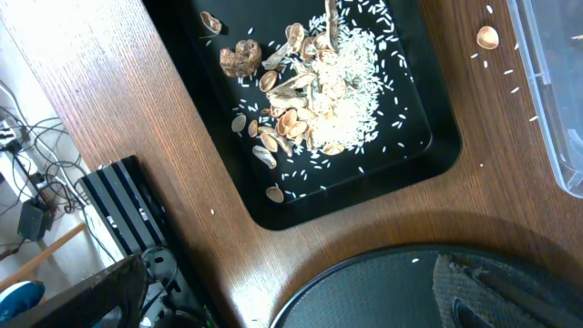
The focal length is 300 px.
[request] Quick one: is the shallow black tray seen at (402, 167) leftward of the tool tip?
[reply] No
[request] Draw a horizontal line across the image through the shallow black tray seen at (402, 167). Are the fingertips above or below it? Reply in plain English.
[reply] In the image, the fingertips are below the shallow black tray seen at (402, 167).
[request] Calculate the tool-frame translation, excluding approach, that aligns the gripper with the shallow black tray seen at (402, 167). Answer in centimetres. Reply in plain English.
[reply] Move 10.3 cm to the right and 5.2 cm down.
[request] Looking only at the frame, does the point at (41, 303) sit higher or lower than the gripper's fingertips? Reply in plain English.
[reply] In the frame, the point at (41, 303) appears lower than the gripper's fingertips.
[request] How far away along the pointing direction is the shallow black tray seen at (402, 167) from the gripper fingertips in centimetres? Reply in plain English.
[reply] Something like 17.7 cm.
